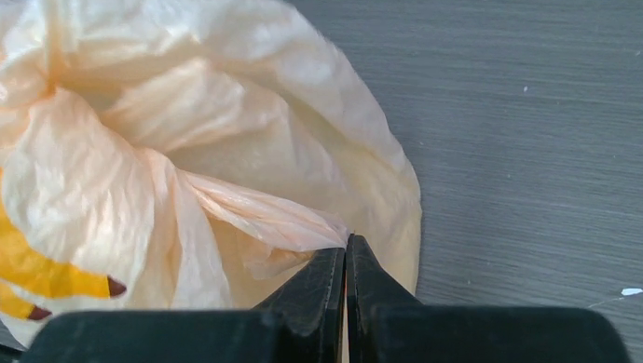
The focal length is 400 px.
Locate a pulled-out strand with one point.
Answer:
(300, 224)

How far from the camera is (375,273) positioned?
10.2 centimetres

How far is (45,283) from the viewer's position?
117 mm

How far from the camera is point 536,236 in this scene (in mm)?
273

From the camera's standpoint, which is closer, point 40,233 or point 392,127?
point 40,233

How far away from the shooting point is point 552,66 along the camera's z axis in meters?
0.30

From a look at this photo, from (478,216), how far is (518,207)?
0.03 metres

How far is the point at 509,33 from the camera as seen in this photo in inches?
12.68

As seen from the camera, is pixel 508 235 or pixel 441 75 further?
pixel 441 75

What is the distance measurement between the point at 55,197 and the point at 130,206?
0.02m

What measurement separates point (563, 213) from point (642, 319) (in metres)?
0.08

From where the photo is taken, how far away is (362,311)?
0.254 feet

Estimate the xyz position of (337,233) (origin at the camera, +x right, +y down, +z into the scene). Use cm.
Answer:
(0.5, 1.6, 12.7)

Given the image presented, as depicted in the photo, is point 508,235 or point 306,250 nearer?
point 306,250

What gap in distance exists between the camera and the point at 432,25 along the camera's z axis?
1.121 feet

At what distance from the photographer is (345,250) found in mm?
125

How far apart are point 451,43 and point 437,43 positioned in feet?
0.04

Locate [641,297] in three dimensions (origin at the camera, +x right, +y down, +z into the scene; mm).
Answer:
(211, 77, 245)
